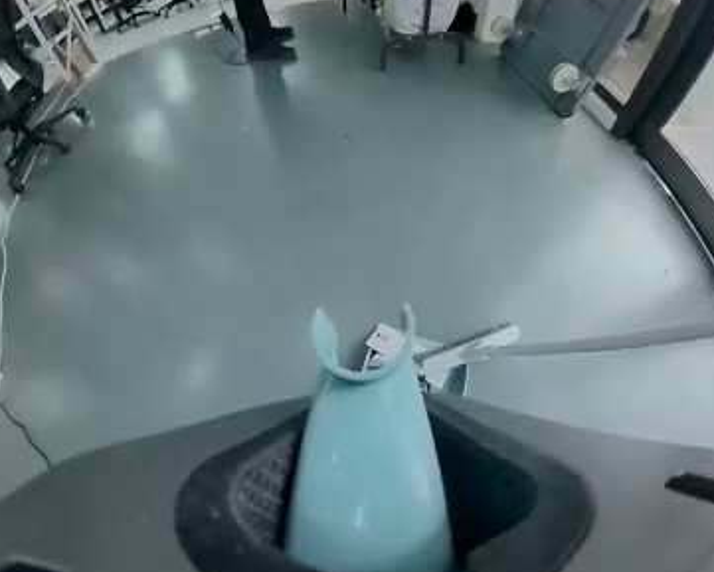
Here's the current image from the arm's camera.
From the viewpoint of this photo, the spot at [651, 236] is 80.5 centimetres away.
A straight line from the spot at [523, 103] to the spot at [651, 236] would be 81.4 centimetres long.
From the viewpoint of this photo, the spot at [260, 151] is 108.7 centimetres away.
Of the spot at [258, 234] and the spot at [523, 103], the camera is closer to the spot at [258, 234].
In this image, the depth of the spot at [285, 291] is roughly 85.5 centimetres.
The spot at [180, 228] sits 97.5 centimetres from the camera.
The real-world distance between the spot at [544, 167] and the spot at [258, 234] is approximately 107.7 centimetres.
